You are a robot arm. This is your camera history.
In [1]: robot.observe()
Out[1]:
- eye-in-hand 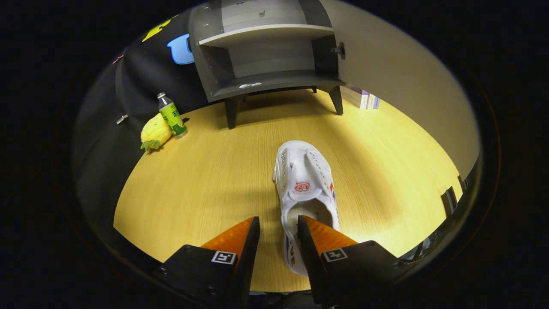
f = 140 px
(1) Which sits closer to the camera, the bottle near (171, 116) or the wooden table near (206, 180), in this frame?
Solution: The wooden table.
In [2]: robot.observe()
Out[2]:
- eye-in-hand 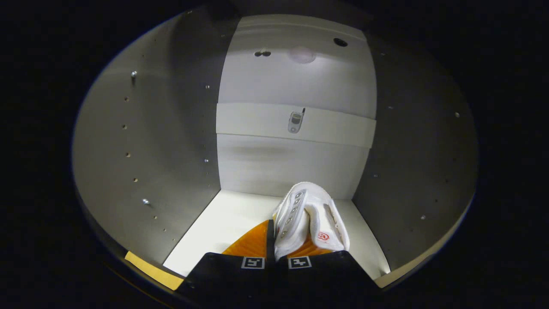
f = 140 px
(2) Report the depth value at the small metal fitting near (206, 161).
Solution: Roughly 24.4 cm.
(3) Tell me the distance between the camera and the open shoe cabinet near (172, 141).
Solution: Roughly 14.3 cm.
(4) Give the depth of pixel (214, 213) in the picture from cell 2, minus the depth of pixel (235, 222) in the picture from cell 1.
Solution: 4.5 cm.
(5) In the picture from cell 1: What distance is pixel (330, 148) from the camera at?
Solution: Roughly 27.2 cm.
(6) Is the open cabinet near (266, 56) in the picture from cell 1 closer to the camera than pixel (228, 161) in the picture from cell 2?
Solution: Nope.
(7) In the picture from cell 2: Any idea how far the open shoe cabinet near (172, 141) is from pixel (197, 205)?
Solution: Roughly 14.1 cm.
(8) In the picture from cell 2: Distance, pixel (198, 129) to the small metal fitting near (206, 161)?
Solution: Roughly 7.3 cm.
